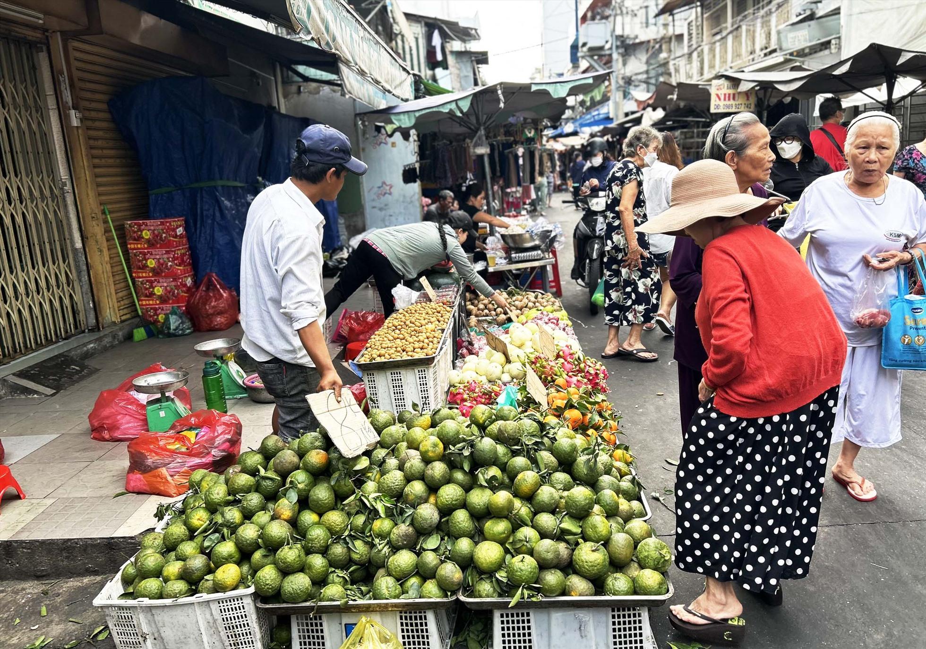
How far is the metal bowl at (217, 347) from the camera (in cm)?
532.4
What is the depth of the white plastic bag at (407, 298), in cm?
564.5
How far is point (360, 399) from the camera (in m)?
4.422
